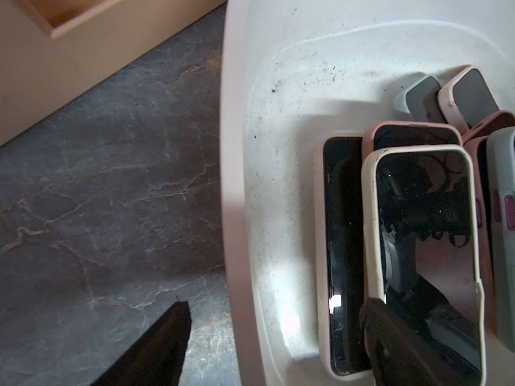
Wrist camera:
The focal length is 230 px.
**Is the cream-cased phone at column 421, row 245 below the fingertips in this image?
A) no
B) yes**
A)

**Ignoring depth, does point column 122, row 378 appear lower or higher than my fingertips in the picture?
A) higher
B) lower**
B)

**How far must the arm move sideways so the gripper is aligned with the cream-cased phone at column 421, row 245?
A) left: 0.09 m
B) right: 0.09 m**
B)

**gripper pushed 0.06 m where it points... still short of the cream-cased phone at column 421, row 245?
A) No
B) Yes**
A)

